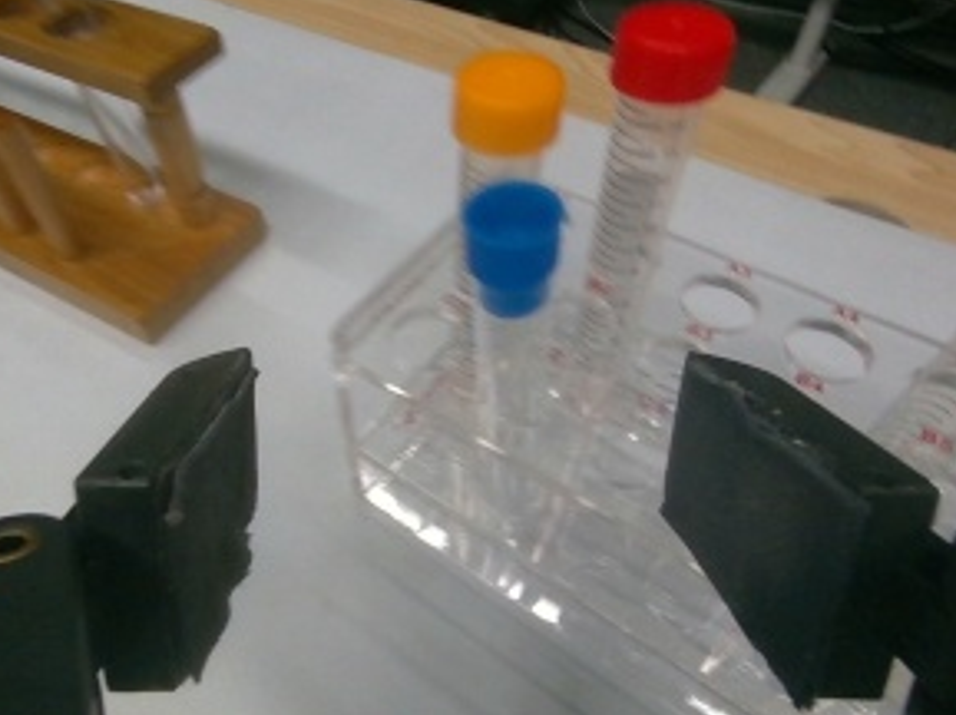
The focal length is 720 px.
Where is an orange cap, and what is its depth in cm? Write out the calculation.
Location: (507, 107)
Opposite edges: (454, 104), (560, 104)
Size in the image = 560 - 454 = 106 px
True size ≈ 1.9 cm
Depth = focal length × true size / size in the image = 720 × 1.9 / 106 = 12.9 cm
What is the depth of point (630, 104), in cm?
13.7
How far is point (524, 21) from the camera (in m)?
1.587
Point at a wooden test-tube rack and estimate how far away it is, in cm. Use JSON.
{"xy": [34, 196], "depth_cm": 24.0}
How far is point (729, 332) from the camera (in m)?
0.159
